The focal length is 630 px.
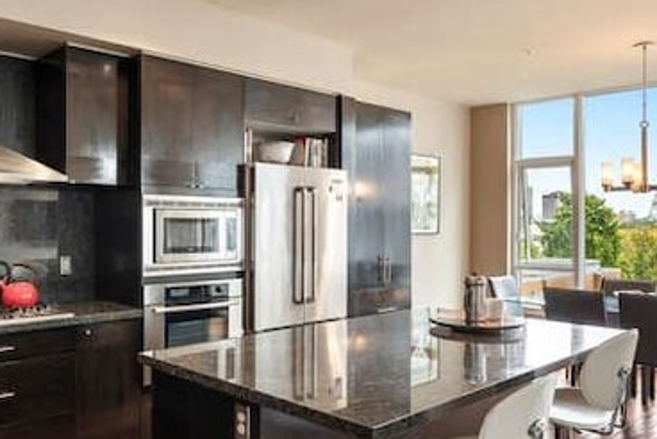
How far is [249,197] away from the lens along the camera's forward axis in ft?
13.6

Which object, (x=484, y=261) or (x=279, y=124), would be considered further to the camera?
(x=484, y=261)

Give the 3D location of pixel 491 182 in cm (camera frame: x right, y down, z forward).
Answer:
(193, -43, 764)

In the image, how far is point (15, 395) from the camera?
10.1 ft

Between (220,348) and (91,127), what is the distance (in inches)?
72.7

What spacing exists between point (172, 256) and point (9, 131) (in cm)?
122

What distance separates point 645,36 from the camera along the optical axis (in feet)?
16.0

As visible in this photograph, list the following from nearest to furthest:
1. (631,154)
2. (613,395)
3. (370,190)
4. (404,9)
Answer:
(613,395) < (404,9) < (370,190) < (631,154)

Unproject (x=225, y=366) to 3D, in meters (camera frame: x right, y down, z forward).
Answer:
(-0.35, 0.49, 2.07)

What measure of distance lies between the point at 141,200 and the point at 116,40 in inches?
36.5

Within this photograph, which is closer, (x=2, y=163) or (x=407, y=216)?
(x=2, y=163)

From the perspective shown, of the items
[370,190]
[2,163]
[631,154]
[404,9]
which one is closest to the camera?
[2,163]

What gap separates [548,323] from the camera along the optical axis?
3.21 m

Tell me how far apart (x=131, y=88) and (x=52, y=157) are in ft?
2.02

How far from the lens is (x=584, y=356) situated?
254 centimetres

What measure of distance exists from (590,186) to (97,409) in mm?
5638

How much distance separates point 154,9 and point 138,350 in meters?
2.02

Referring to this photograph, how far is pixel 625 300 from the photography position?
461 cm

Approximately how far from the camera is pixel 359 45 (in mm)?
5021

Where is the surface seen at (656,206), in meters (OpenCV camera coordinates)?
(3.30, -0.13, 6.58)

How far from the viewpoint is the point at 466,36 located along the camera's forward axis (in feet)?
15.9

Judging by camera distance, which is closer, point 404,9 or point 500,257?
point 404,9

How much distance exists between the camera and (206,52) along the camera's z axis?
397 centimetres
